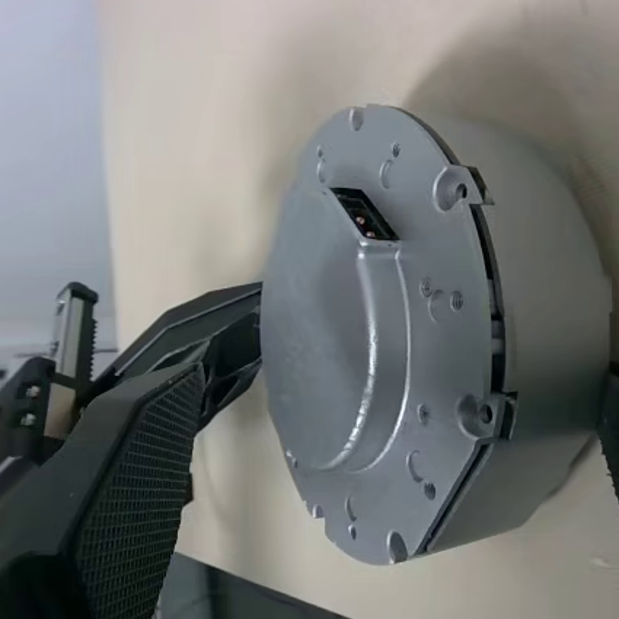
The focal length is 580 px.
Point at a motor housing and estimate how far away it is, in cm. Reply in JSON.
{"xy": [549, 319], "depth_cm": 8.4}
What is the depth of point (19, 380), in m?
0.16
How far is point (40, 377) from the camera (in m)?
0.16
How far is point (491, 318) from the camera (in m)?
0.08
